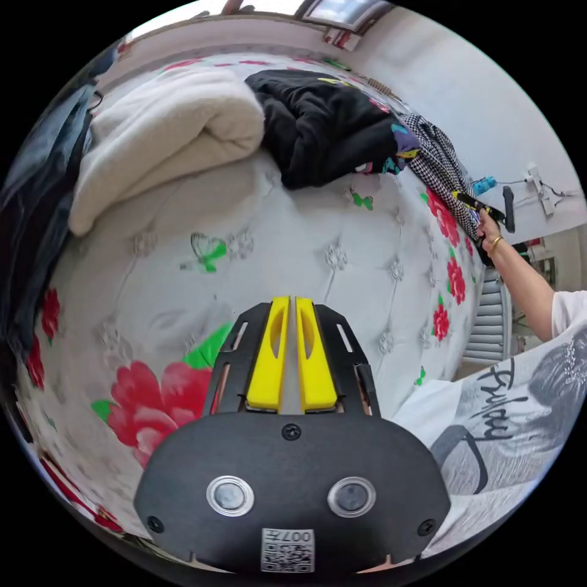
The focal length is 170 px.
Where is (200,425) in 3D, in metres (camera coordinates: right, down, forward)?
(-0.033, 0.043, 0.043)

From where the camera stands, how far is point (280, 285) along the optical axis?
0.441ft

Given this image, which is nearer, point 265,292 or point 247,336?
point 247,336

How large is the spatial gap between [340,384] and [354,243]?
14.4cm

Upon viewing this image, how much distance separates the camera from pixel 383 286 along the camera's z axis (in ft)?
0.599

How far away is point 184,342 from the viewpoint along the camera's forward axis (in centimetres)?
10.6

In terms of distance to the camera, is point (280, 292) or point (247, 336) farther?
point (280, 292)

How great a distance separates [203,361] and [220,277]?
0.063 metres

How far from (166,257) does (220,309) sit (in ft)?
0.193

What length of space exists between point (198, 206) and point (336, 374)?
0.498 feet

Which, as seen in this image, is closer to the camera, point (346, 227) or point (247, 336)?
point (247, 336)

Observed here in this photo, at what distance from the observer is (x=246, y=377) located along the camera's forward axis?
6.8 centimetres

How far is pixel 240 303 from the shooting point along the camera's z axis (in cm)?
12.2

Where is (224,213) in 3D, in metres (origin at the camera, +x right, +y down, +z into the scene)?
(-0.059, -0.069, 0.120)

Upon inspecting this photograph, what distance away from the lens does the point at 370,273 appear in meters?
0.174

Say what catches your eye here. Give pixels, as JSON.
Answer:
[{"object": "bare quilted bed", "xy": [343, 257]}, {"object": "jacket", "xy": [438, 162]}, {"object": "rolled cream blanket", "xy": [164, 131]}, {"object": "black printed garment", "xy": [329, 122]}]

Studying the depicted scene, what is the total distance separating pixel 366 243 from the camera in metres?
0.173

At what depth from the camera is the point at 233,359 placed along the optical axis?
0.245ft
